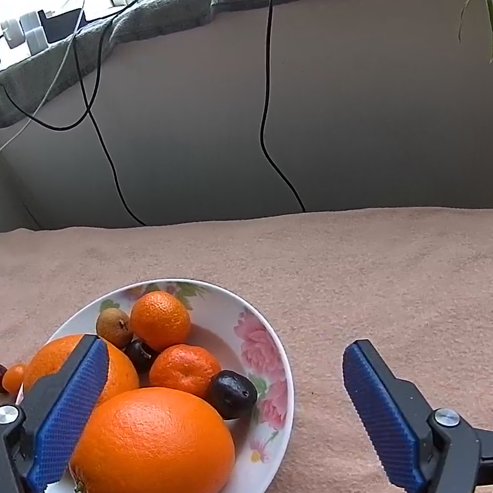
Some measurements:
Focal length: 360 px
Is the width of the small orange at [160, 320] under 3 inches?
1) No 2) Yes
2) Yes

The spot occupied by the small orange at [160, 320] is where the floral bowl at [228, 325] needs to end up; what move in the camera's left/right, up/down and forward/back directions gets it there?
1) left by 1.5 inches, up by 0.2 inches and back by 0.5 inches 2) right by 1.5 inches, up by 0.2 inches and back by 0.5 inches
1) left by 1.5 inches, up by 0.2 inches and back by 0.5 inches

